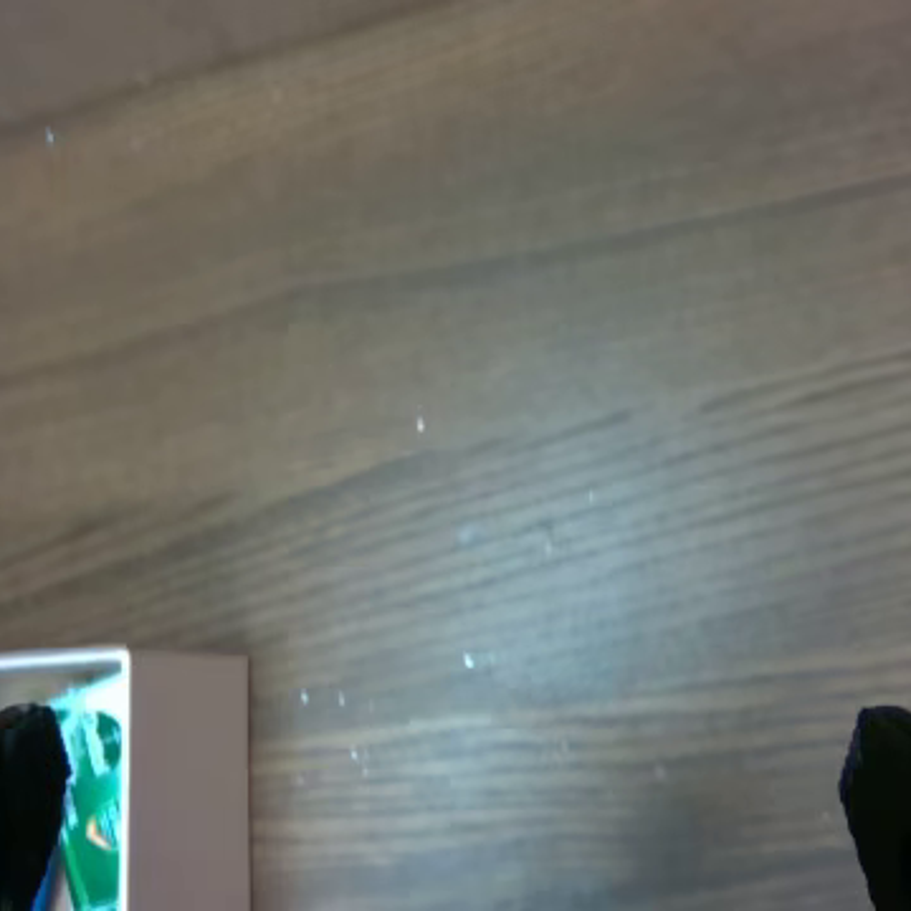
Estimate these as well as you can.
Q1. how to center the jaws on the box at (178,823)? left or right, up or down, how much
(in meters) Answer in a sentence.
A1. Correction is 0.097 meters to the left and 0.176 meters down.

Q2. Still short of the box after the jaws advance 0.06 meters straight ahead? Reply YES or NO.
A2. YES.

